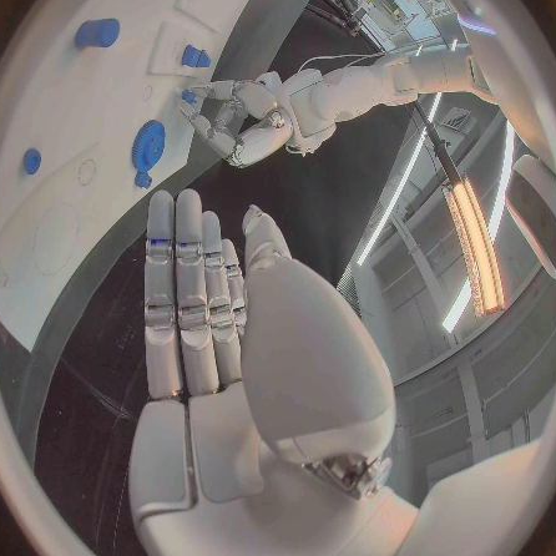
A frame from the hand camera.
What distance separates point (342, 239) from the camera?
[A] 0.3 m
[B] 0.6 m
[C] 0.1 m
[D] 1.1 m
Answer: [D]
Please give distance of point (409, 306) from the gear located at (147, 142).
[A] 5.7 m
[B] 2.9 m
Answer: [B]
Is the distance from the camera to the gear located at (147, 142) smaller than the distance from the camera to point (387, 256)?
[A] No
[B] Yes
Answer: [B]
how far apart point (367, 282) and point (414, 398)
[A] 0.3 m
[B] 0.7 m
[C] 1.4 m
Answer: [C]
